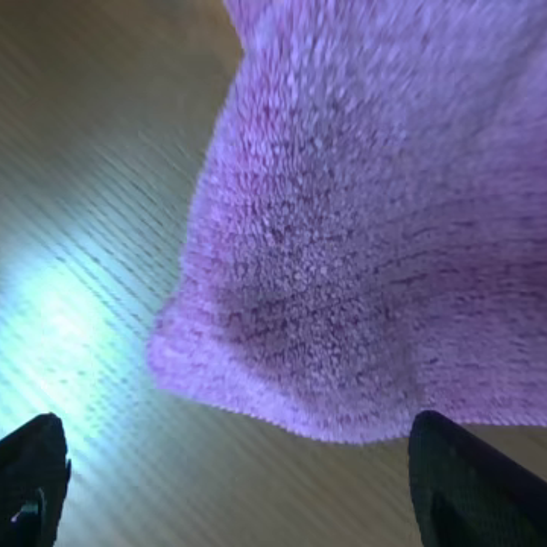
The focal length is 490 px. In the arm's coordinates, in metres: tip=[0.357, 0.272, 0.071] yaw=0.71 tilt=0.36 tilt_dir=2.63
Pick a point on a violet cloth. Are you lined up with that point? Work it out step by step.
Violet cloth: pixel (453, 252)
Where the gripper would land: (257, 362)
Error right in the image ≈ 0.060 m
Error up in the image ≈ 0.035 m
Image right, in the arm's axes = (cos(yaw), sin(yaw)) = (cos(0.71), sin(0.71)) = (0.758, 0.652)
Image up, in the arm's axes = (-sin(yaw), cos(yaw)) = (-0.652, 0.758)
Move = error right · image right + error up · image up = 0.060 · (0.758, 0.652) + 0.035 · (-0.652, 0.758) = (0.023, 0.066) m
Target = tip + move = (0.357, 0.272) + (0.023, 0.066) = (0.380, 0.338) m
Length of the move = √(0.023² + 0.066²) = 0.070 m
Lined up (within 0.02 m)? 0.070 ≥ 0.02, so no
